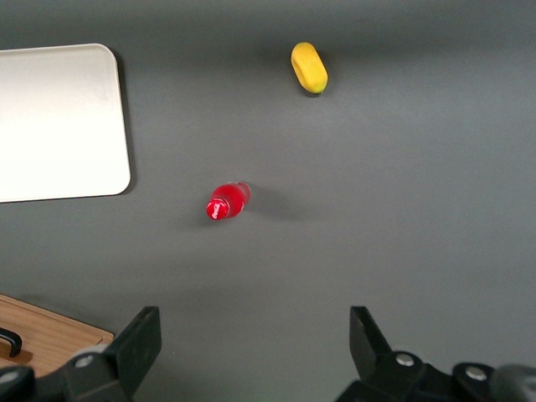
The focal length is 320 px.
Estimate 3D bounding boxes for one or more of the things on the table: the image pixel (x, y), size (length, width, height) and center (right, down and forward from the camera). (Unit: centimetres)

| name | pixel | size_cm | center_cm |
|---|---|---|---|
| red bottle | [228, 200] | [5.2, 4.3, 16.1] | [-5.8, -0.5, 52.1] |
| yellow mango | [306, 64] | [8.3, 4.2, 6.2] | [6.7, -22.0, 54.1] |

